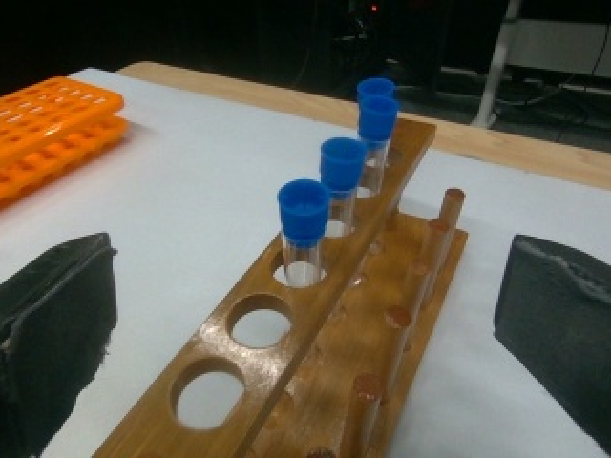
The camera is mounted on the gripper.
Looking at the blue-capped test tube near (304, 195), how wide is it? I need it in m.

Approximately 0.013 meters

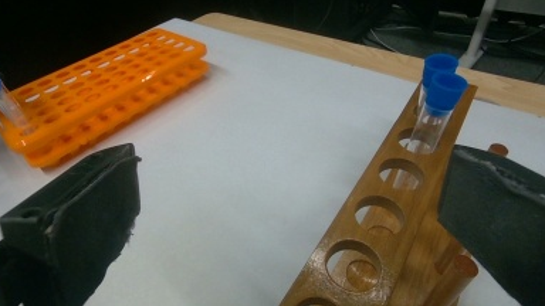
Looking at the blue cap near (447, 85), how wide is it? I need it in m.

Approximately 0.015 meters

